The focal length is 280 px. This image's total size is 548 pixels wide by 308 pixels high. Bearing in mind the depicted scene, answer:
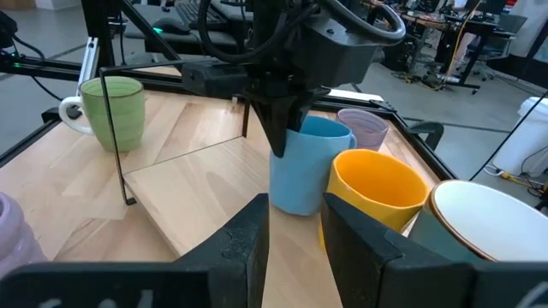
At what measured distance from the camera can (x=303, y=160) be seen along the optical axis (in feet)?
0.944

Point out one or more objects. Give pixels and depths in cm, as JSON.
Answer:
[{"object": "round blue handled mug", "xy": [304, 167], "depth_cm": 29.2}, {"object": "white mug", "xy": [484, 223], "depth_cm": 19.4}, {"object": "round orange mug", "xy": [377, 192], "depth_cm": 29.6}, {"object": "lilac ribbed mug", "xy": [364, 128], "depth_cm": 45.7}]

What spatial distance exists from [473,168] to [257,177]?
2.506 m

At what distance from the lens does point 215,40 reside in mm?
958

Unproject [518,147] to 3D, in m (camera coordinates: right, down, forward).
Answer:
(1.943, -0.068, 2.170)

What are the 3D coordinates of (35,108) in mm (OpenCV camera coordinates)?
(-1851, -375, 2145)

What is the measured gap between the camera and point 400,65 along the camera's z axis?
13.806 ft

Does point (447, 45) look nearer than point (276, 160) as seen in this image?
No

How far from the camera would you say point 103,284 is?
0.035 metres

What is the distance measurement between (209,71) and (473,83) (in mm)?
5146

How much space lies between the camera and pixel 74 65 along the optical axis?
69.7cm

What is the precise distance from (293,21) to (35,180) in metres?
0.409

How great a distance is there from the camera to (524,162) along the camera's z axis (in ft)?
7.259

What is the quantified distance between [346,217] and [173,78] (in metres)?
0.737

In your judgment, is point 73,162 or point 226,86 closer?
point 226,86

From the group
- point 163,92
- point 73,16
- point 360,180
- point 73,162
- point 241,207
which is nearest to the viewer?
point 360,180

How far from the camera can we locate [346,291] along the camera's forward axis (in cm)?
8.0

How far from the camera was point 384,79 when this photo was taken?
3.900 meters
